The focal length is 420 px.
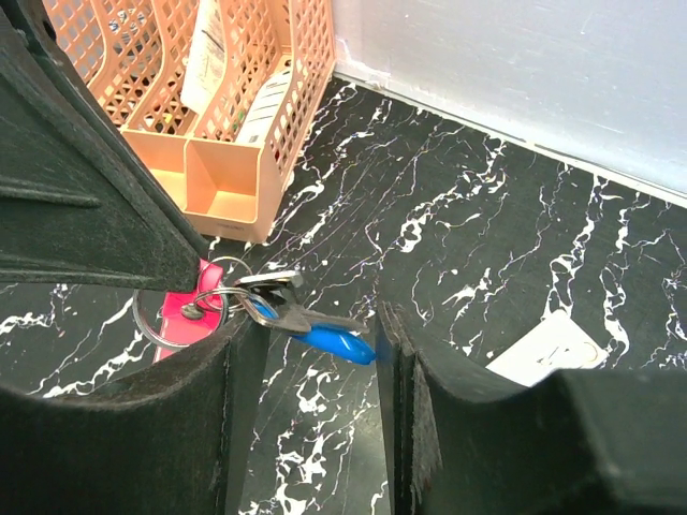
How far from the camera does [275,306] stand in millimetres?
136

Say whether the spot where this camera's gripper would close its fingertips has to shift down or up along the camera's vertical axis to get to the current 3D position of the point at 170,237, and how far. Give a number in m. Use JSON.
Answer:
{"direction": "up", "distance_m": 0.024}

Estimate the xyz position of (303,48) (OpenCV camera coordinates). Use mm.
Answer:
(-47, -244, 482)

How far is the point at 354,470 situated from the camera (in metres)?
0.356

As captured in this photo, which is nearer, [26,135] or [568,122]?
[26,135]

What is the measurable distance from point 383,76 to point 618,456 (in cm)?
61.3

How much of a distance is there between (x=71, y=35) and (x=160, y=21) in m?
0.157

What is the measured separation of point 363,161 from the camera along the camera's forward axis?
0.518 m

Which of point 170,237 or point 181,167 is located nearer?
point 170,237

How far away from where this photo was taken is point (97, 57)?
1.886ft

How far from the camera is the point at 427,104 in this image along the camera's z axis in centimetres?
55.7

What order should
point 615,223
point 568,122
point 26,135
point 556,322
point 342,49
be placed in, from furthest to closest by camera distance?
point 342,49
point 568,122
point 615,223
point 556,322
point 26,135

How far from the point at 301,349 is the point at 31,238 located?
31.5 centimetres

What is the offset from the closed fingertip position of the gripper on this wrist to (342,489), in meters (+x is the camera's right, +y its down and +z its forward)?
(0.007, 0.173, 0.200)

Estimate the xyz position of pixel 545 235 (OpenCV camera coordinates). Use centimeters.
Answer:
(21.5, -2.8, 44.9)

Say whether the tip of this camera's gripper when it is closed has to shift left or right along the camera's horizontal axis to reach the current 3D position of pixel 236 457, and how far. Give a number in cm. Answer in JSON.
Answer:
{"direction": "left", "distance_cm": 1.8}

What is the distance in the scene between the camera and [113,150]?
116 mm

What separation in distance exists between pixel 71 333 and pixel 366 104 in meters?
0.444

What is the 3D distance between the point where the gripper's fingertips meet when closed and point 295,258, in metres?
0.314

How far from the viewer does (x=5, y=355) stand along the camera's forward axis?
1.419ft

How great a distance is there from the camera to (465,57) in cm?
49.8

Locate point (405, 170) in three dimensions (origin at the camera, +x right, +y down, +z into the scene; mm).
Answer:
(73, -109, 506)

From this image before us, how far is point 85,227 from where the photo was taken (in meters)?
0.116

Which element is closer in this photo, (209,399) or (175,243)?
(209,399)

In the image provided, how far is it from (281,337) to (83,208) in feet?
1.041

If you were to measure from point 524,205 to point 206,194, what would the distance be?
14.14 inches

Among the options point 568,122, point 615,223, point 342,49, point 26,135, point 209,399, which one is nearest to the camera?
point 209,399
